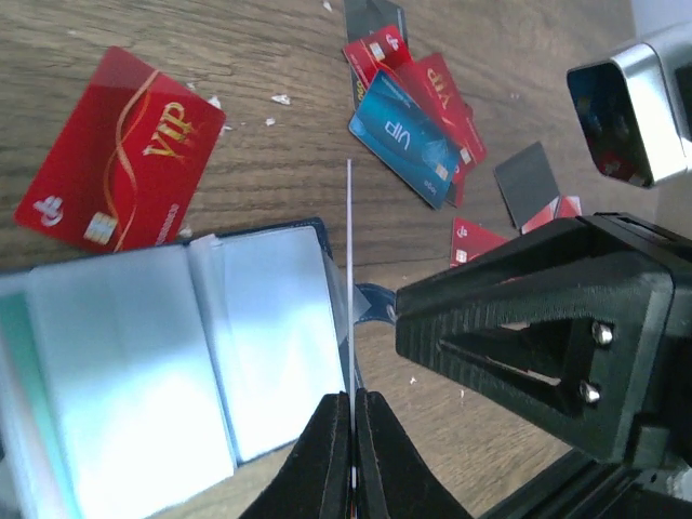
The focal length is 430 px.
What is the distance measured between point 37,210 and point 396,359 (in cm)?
19.0

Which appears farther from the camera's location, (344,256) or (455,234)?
(455,234)

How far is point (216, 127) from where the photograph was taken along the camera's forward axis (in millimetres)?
201

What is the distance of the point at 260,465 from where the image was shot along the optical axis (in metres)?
0.196

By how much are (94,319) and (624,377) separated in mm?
174

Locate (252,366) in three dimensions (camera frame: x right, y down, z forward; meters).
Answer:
(-0.043, 0.045, 0.187)

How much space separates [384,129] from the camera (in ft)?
0.872

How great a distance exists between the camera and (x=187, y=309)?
0.171 meters

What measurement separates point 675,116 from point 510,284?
0.214ft

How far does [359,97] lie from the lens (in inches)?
10.19

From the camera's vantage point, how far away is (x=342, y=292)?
9.09 inches

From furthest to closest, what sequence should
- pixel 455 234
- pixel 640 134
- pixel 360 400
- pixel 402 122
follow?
pixel 455 234
pixel 402 122
pixel 640 134
pixel 360 400

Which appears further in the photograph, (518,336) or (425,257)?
(425,257)

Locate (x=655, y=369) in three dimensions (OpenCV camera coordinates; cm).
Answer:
(8.9, 3.1, 12.3)

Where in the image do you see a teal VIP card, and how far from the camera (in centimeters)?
(403, 138), 27.5 centimeters

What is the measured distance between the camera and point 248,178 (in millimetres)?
209

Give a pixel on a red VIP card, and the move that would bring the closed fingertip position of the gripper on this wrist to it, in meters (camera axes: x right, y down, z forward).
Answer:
(119, 151), offset (-0.096, -0.081, 0.079)

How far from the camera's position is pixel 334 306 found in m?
0.217

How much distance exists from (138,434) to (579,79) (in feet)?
0.655
